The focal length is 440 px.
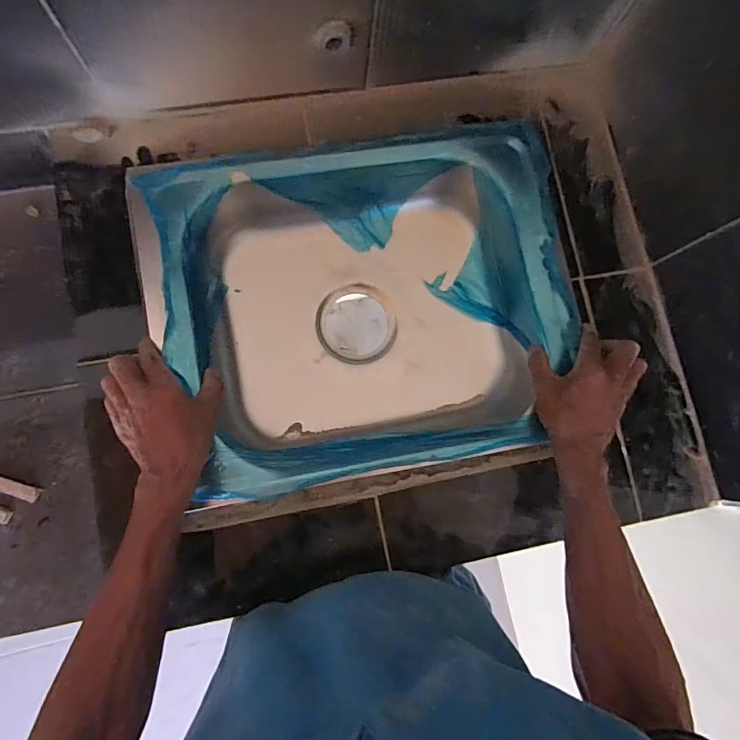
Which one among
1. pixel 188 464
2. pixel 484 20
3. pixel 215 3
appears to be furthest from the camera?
pixel 484 20

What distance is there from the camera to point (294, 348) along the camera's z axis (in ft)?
2.024

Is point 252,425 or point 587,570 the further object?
point 252,425

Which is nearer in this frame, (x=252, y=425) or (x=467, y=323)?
(x=252, y=425)

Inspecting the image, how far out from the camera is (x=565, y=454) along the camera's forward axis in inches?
18.35

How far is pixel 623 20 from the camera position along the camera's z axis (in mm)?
542

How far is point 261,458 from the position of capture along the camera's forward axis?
48.5 cm

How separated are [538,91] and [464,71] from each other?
0.325ft

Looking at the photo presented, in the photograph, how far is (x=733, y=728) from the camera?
1.658 ft

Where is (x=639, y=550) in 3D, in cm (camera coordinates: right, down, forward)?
(37.9, 25.6, 62.8)

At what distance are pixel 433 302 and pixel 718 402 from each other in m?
0.361

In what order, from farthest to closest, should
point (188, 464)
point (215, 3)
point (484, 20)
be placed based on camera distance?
point (484, 20), point (215, 3), point (188, 464)

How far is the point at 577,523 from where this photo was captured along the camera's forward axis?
0.440 m

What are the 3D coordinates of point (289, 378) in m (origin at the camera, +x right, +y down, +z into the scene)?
(-0.111, 0.013, 0.603)

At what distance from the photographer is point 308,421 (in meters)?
0.596

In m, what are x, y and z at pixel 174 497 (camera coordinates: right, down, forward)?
(-0.182, 0.119, 0.400)

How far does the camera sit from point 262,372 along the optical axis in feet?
1.932

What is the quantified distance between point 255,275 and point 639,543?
2.155 ft

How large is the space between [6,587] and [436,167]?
78.0 centimetres

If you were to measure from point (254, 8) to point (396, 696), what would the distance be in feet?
2.118

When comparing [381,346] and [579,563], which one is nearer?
[579,563]

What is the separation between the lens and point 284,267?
2.068 feet

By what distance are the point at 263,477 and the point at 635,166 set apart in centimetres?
58.8
